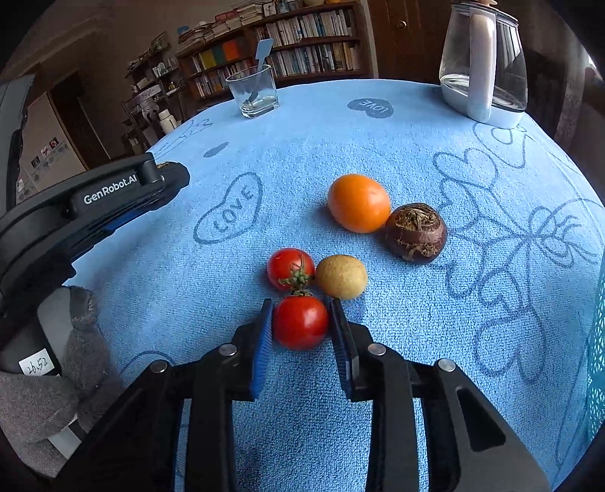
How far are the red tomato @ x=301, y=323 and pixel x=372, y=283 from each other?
2.0 inches
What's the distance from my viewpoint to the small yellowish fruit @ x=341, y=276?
4.4 inches
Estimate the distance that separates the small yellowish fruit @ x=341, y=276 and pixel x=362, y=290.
0.6 inches
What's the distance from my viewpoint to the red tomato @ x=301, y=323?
4.0 inches
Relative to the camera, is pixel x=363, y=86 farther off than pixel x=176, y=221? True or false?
True
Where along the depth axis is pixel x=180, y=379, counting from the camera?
2.6 inches
